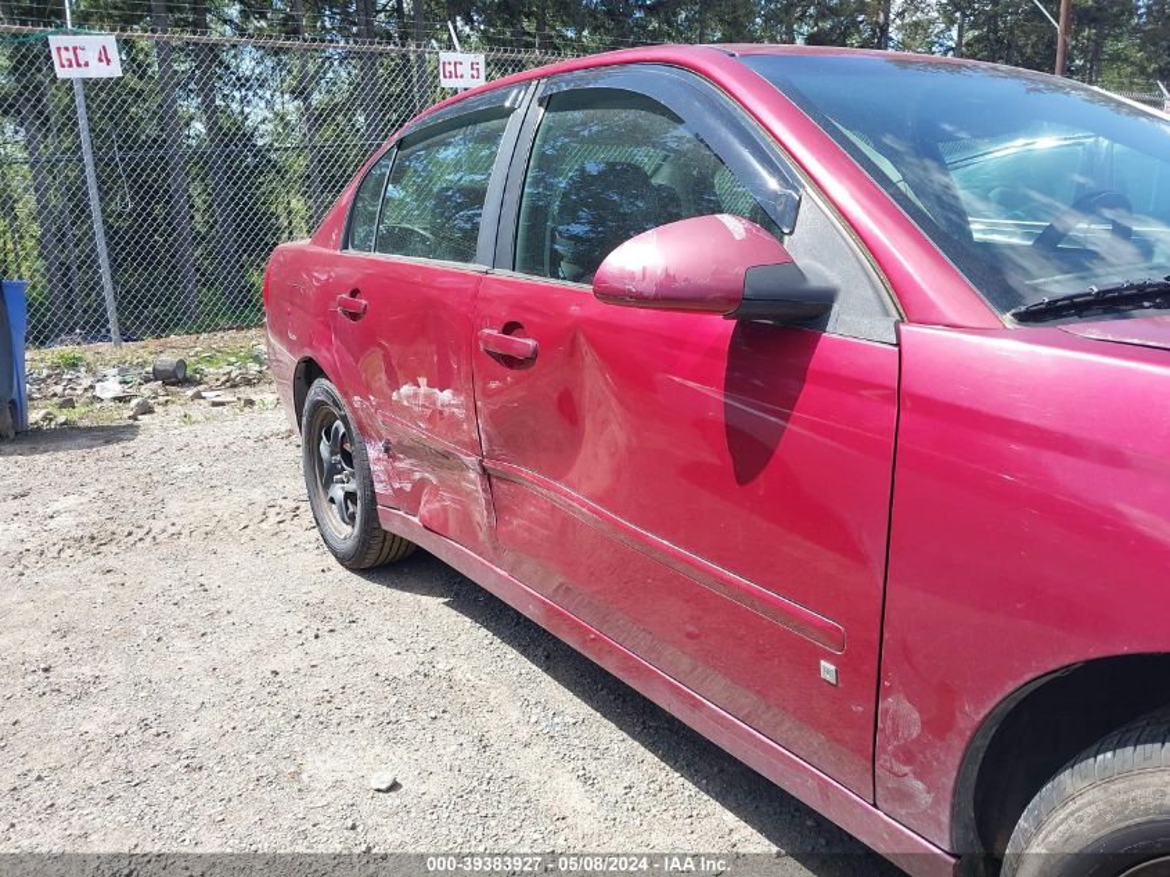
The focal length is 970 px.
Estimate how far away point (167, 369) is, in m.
7.684
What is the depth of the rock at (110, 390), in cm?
723.4
